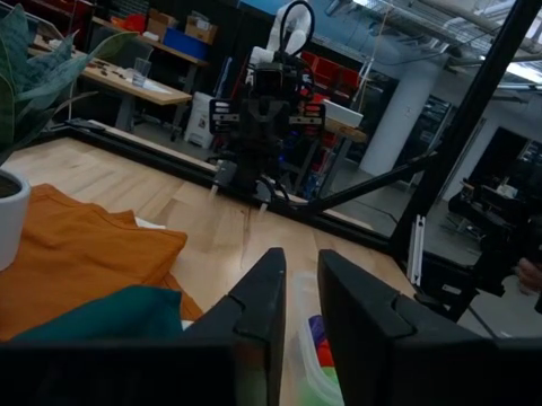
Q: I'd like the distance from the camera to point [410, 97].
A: The depth of point [410, 97] is 537.4 centimeters.
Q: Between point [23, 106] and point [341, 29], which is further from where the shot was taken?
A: Comparing point [341, 29] with point [23, 106], the object at greater depth is point [341, 29].
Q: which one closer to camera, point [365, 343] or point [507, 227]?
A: Comparing point [365, 343] with point [507, 227], the nearer to the camera is point [365, 343].
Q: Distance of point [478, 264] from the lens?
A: Relative to the camera, point [478, 264] sits at a depth of 88.0 centimeters.
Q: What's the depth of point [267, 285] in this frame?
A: The distance from the camera to point [267, 285] comes out to 7.9 centimeters.
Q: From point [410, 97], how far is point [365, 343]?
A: The actual distance between point [410, 97] and point [365, 343] is close to 589.5 centimeters.
